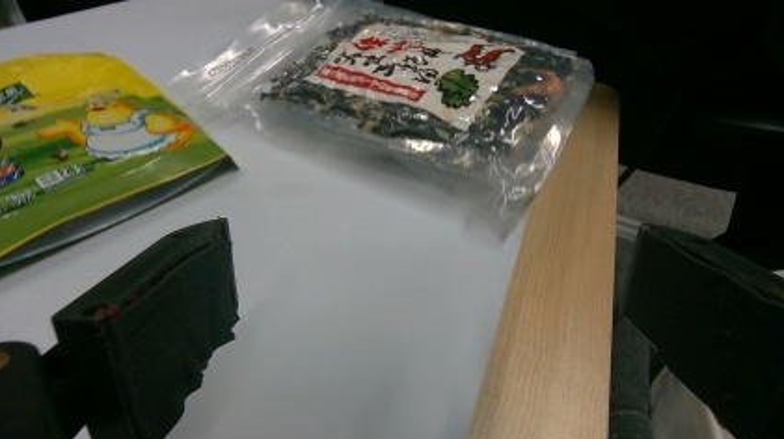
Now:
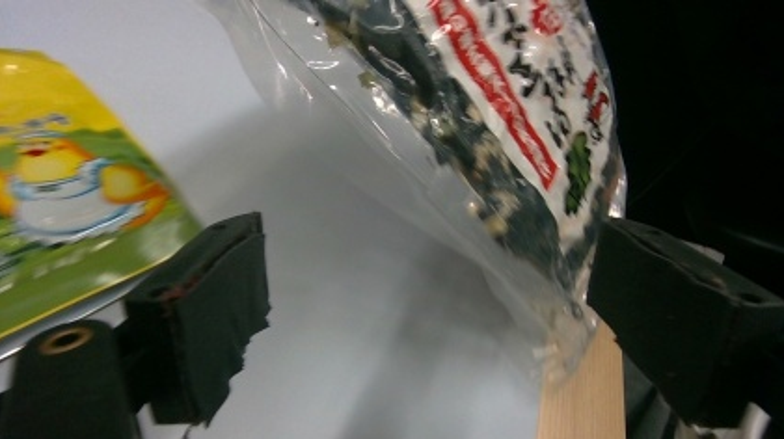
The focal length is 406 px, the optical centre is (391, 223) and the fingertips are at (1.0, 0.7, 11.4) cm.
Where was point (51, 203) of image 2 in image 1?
[109, 136]
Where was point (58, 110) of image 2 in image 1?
[114, 85]
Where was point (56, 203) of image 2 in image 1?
[113, 136]
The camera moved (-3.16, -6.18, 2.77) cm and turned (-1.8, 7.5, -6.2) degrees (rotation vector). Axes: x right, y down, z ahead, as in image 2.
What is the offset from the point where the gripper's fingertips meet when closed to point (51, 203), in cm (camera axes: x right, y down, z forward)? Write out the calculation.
Match in image 1: (109, 136)
Lens distortion: small
Corrected for the turn = (109, 136) rotated by (1.8, -7.5, 6.2) degrees = (32, 76)
Shift in y = 76 - 203 = -127 px
Pixels from centre = 76 - 223 = -147 px
Depth = (focal length · move down - pixels from centre · move ahead) / shift = (406 · (-6.18) - (-147) · 2.77) / (-127) = (-2509.08 - (-407.19)) / (-127) = -2101.89 / (-127) = 16.6 cm
Right of the camera ≈ -14.1 cm
Down from the camera ≈ -0.8 cm
Offset = (right, down, depth) - fingertips = (-14.1, -0.8, 16.6) - (1.0, 0.7, 11.4) = (-15.1, -1.5, 5.2) cm
Between the fingers? no
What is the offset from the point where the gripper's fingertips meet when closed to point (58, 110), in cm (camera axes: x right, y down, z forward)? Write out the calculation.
Match in image 1: (114, 85)
Lens distortion: small
Corrected for the turn = (114, 85) rotated by (1.8, -7.5, 6.2) degrees = (44, 19)
Shift in y = 19 - 110 = -91 px
Pixels from centre = 19 - 223 = -204 px
Depth = (focal length · move down - pixels from centre · move ahead) / shift = (406 · (-6.18) - (-204) · 2.77) / (-91) = (-2509.08 - (-565.08)) / (-91) = -1944 / (-91) = 21.4 cm
Right of the camera ≈ -17.8 cm
Down from the camera ≈ -6.0 cm
Offset = (right, down, depth) - fingertips = (-17.8, -6.0, 21.4) - (1.0, 0.7, 11.4) = (-18.8, -6.7, 10.0) cm
Between the fingers? no
